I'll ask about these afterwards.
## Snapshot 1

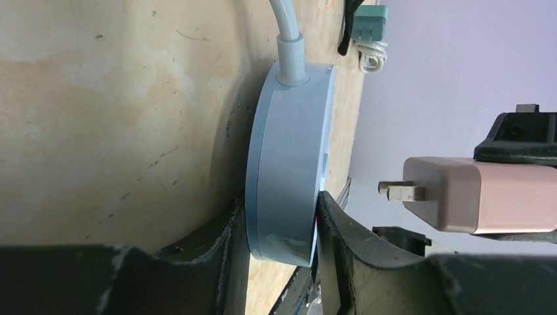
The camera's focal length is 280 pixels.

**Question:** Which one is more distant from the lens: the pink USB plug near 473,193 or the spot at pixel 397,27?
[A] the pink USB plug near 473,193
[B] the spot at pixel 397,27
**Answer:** B

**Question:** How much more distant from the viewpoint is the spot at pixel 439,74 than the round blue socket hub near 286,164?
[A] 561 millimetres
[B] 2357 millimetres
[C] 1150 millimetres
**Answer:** A

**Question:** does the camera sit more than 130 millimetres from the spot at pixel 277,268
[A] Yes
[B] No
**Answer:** A

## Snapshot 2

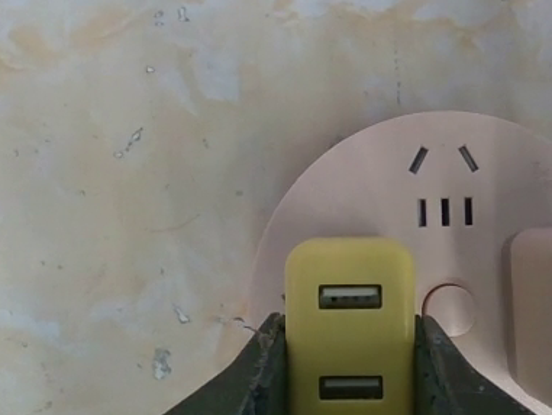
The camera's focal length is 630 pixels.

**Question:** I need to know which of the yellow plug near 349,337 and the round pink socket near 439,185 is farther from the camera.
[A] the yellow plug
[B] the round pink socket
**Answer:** B

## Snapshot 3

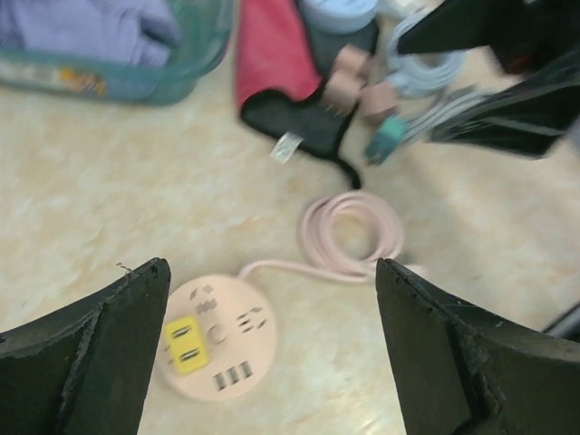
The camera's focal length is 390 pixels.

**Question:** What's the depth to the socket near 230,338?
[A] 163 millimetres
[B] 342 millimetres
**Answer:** B

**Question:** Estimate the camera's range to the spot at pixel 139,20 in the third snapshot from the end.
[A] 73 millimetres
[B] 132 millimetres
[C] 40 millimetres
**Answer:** A

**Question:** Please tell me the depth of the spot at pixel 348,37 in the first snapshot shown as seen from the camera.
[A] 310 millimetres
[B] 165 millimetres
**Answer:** A

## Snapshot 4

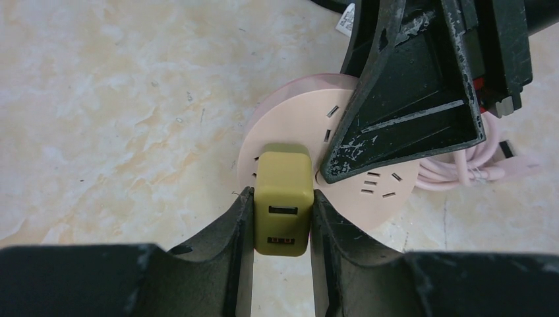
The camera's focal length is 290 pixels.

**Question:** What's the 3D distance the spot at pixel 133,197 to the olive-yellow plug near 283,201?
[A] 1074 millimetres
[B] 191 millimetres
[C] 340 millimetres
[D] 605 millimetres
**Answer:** B

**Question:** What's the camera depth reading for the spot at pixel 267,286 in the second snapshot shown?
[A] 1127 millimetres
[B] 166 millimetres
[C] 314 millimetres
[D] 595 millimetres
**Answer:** B

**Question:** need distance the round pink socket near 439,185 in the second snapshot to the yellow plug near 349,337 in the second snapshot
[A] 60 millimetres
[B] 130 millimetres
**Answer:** A

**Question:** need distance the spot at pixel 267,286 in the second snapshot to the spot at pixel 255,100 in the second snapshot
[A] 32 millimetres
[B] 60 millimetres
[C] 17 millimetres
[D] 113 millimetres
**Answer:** B

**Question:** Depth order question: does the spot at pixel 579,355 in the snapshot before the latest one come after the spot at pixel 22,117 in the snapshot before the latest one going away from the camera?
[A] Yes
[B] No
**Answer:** B

